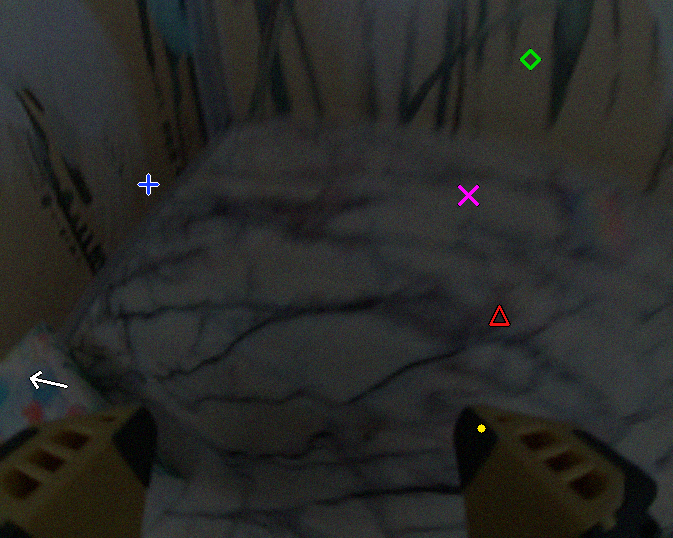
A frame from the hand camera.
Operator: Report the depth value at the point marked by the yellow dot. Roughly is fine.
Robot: That's 0.08 m.
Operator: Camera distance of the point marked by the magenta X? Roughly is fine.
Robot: Approximately 0.34 m.
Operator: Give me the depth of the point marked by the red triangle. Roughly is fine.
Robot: Maybe 0.23 m.
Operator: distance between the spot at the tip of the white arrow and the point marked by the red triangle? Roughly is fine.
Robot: It comes to 0.32 m.
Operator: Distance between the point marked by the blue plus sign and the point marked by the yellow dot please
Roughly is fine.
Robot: The distance is about 0.45 m.
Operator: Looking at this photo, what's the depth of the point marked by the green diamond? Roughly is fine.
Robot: Its depth is about 0.34 m.
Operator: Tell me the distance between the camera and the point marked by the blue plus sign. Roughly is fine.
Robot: Somewhere near 0.42 m.
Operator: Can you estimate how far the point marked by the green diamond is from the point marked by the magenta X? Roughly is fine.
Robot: Roughly 0.25 m.
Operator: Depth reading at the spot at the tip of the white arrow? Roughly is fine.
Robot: Estimated at 0.15 m.
